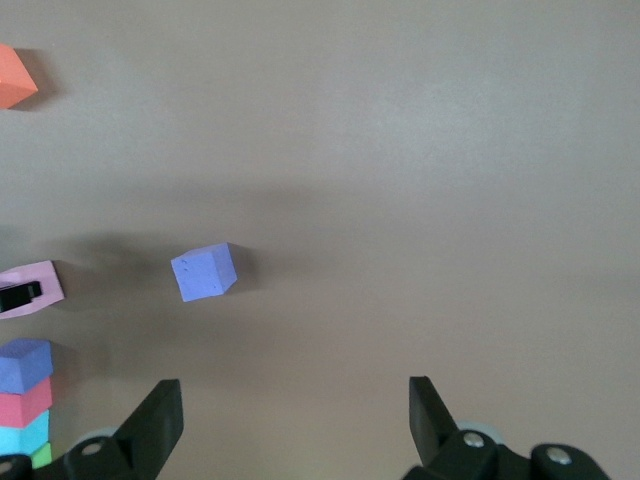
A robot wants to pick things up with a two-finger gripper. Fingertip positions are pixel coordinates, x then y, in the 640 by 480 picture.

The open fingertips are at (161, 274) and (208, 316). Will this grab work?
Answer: No

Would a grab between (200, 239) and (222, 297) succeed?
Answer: Yes

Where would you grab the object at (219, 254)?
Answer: [[182, 249], [231, 291]]

